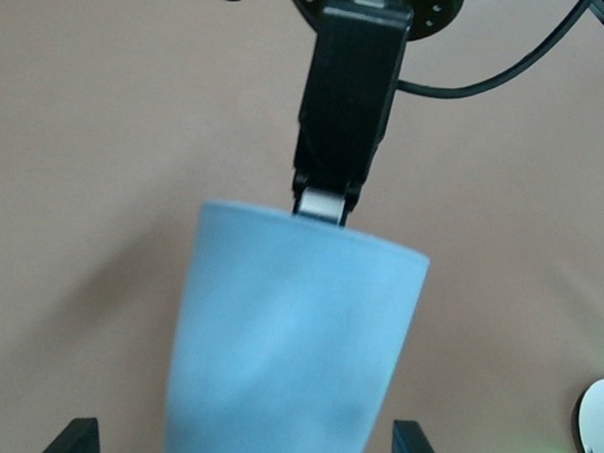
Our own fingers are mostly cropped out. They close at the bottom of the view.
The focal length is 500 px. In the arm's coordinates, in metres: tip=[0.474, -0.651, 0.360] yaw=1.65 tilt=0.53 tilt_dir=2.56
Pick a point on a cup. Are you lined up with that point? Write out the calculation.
Cup: pixel (286, 397)
Where the gripper would land: (186, 443)
Error right in the image ≈ 0.045 m
Error up in the image ≈ 0.022 m
Image right, in the arm's axes = (cos(yaw), sin(yaw)) = (cos(1.65), sin(1.65)) = (-0.079, 0.997)
Image up, in the arm's axes = (-sin(yaw), cos(yaw)) = (-0.997, -0.079)
Move = error right × image right + error up × image up = 0.045 × (-0.079, 0.997) + 0.022 × (-0.997, -0.079) = (-0.025, 0.043) m
Goal = tip + move = (0.474, -0.651) + (-0.025, 0.043) = (0.449, -0.608) m
Length of the move = √((-0.025)² + 0.043²) = 0.050 m
Lined up (within 0.02 m)? 0.050 ≥ 0.02, so no
